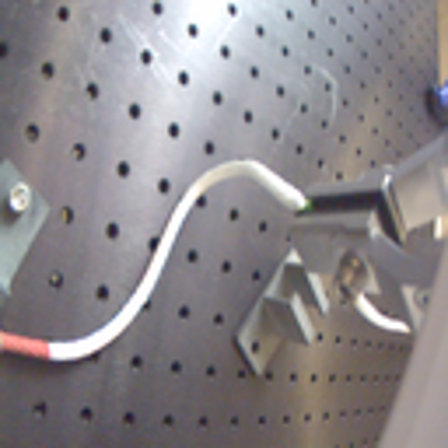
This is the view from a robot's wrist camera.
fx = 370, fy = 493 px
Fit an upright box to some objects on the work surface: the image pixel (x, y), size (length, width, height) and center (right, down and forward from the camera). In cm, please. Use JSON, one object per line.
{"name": "gray plastic bracket", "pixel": [281, 313], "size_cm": [6.2, 3.6, 2.9], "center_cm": [4.1, 4.6, 23.4]}

